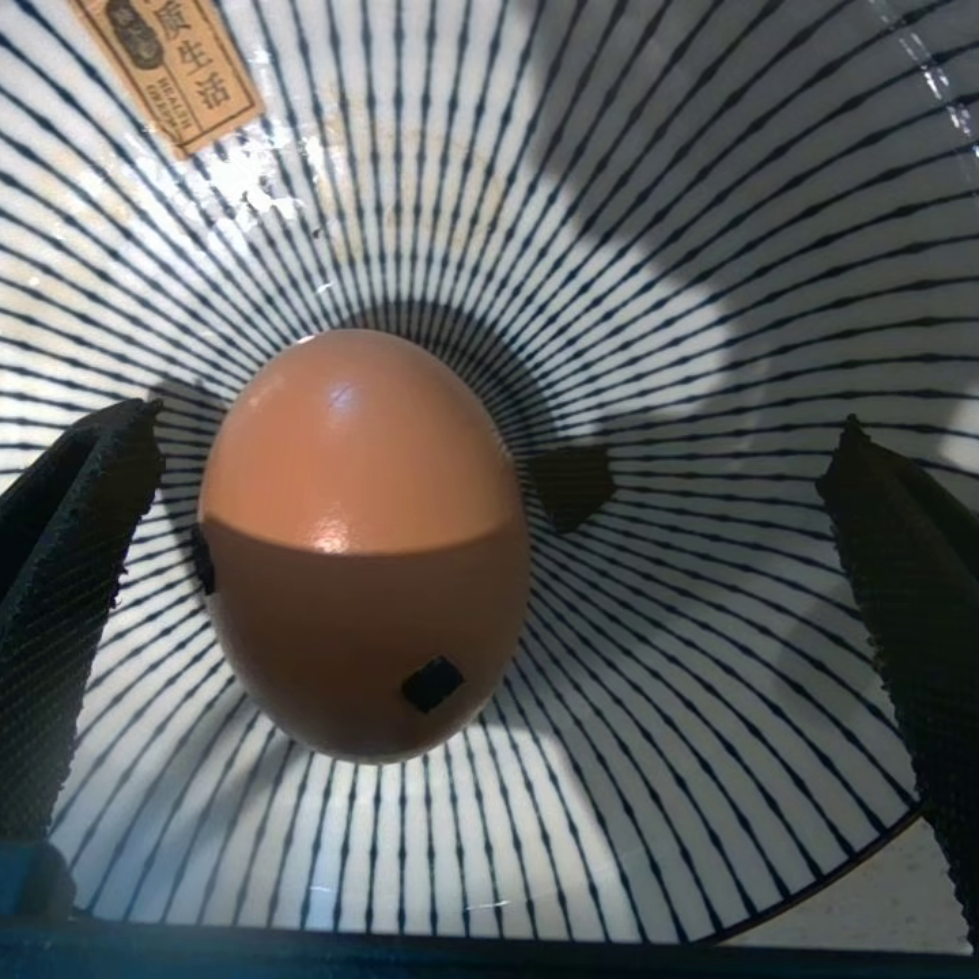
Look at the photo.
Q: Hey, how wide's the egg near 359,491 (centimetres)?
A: Around 4 centimetres, I'd say.
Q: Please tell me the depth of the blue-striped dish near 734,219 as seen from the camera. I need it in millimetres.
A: Its depth is about 121 millimetres.
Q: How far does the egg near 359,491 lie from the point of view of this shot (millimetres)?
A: It's about 100 millimetres away.
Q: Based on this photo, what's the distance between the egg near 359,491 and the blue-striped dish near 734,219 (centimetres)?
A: Estimated: 7 centimetres.
